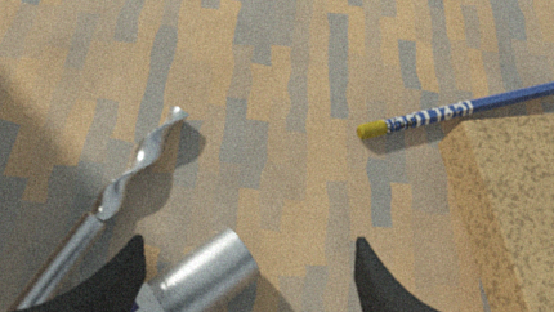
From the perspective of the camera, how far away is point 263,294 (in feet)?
0.676

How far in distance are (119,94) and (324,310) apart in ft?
0.467

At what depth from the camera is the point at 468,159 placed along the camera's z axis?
0.721 ft

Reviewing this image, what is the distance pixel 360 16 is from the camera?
0.274 m

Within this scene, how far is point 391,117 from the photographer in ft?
0.817

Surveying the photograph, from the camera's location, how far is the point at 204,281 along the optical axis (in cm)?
18.0

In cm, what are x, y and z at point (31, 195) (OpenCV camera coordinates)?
(-10.9, 1.7, 20.9)

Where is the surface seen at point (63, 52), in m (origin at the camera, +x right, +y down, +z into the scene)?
(-0.110, -0.054, 0.238)

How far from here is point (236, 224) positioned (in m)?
0.216

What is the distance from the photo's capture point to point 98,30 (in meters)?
0.246

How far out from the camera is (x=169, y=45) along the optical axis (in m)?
0.248
